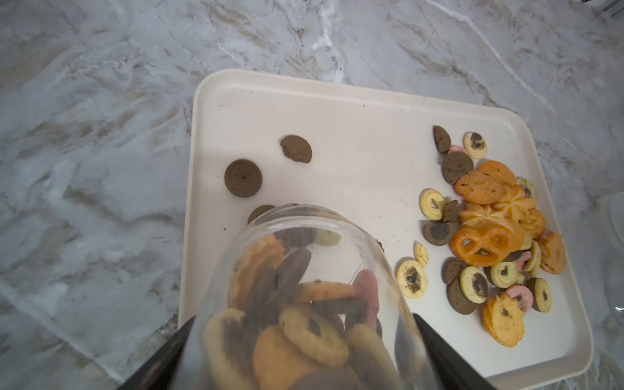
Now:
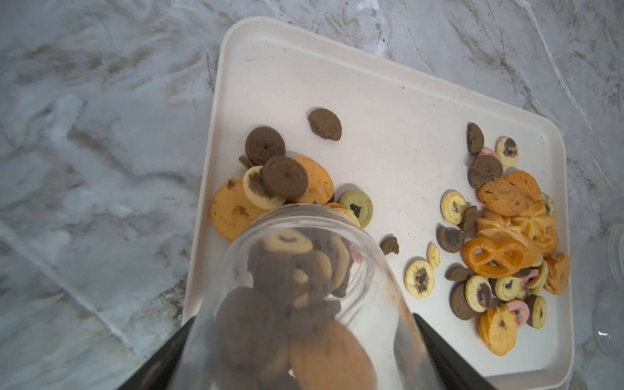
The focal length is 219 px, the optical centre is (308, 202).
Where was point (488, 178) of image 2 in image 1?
[461, 172]
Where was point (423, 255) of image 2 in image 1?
[411, 255]
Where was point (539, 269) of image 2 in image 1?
[531, 251]
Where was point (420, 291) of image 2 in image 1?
[414, 290]
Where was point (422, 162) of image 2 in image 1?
[394, 167]
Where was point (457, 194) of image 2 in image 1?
[433, 191]
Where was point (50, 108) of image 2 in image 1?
[48, 174]
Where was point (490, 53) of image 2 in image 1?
[441, 63]
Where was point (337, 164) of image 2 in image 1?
[313, 182]
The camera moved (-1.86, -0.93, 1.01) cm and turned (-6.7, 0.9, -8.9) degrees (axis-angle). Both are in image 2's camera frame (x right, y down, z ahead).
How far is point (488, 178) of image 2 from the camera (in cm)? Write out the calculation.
Match in image 1: (461, 172)
Lens distortion: small
Corrected for the turn = (461, 172) rotated by (6.7, -0.9, 8.9) degrees = (463, 170)
Parallax in x = 463 - 488 = -25 px
Pixels from centre = 463 - 308 = 155 px
Depth = (focal length * move right - pixels from centre * move ahead) / parallax = (219 * (-1.86) - 155 * 1.01) / (-25) = (-407.34 - 156.55) / (-25) = -563.89 / (-25) = 22.6 cm
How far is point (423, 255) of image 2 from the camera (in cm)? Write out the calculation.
Match in image 1: (411, 255)
Lens distortion: small
Corrected for the turn = (411, 255) rotated by (6.7, -0.9, 8.9) degrees = (397, 243)
Parallax in x = 397 - 423 = -26 px
Pixels from centre = 397 - 308 = 89 px
Depth = (focal length * move right - pixels from centre * move ahead) / parallax = (219 * (-1.86) - 89 * 1.01) / (-26) = (-407.34 - 89.89) / (-26) = -497.23 / (-26) = 19.1 cm
